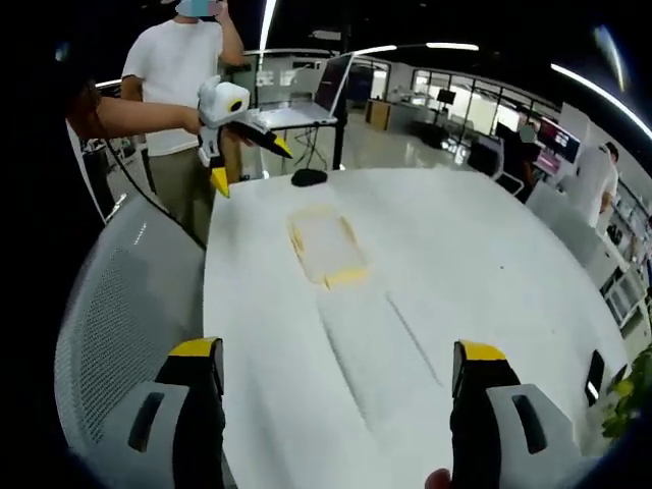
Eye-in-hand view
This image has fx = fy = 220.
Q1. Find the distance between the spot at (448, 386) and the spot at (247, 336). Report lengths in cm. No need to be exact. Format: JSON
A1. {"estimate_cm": 28}

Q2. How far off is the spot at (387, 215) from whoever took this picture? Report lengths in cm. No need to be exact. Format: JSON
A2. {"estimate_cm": 49}

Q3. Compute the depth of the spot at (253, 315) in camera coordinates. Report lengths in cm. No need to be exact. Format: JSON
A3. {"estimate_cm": 28}

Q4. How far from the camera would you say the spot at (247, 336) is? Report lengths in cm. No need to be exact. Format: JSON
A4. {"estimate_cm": 26}

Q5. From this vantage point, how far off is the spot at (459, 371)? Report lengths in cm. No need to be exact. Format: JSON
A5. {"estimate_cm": 7}

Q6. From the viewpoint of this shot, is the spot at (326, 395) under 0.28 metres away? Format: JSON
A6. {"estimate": true}

